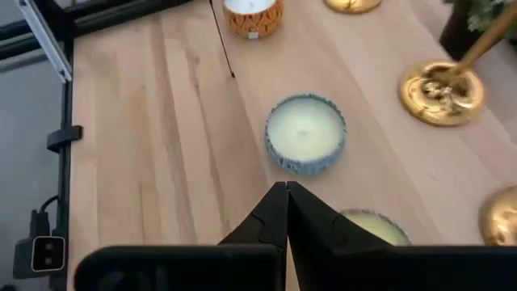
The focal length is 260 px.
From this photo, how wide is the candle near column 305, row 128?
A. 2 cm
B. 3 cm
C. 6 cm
C
